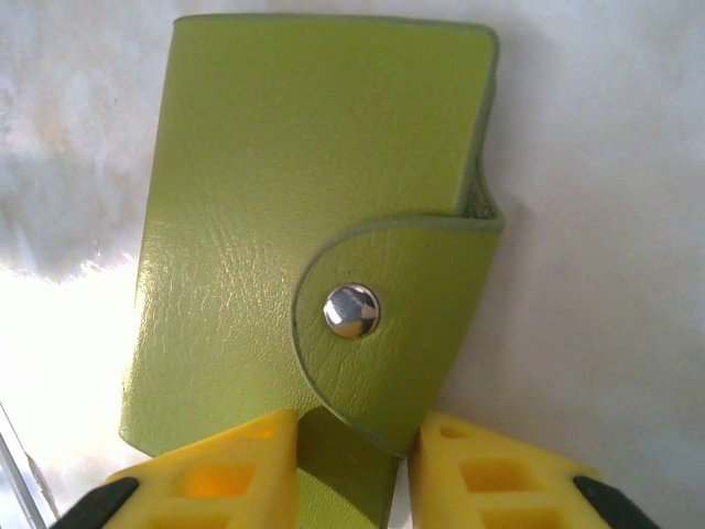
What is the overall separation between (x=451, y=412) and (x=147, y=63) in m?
0.125

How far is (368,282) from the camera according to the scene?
76 mm

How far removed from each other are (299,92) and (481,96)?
0.114 ft

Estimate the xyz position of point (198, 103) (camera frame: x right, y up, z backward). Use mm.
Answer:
(-34, 36, -94)

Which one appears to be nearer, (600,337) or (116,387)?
(600,337)

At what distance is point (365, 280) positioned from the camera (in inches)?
2.98

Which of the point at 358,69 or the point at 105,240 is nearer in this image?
the point at 358,69

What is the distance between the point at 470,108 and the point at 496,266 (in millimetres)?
32

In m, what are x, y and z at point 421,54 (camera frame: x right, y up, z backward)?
(0.012, 0.037, -0.074)

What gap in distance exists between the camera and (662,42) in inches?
2.88

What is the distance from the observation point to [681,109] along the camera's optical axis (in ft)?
0.239

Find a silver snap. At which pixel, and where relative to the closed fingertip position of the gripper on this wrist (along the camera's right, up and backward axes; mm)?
[350,310], offset (-1, 28, 17)

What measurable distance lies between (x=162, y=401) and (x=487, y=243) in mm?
84

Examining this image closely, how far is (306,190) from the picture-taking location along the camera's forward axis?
8.4cm

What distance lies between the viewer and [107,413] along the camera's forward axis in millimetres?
140

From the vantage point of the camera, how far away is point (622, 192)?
0.077 m

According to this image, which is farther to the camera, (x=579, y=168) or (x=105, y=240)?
(x=105, y=240)

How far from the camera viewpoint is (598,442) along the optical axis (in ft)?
0.267
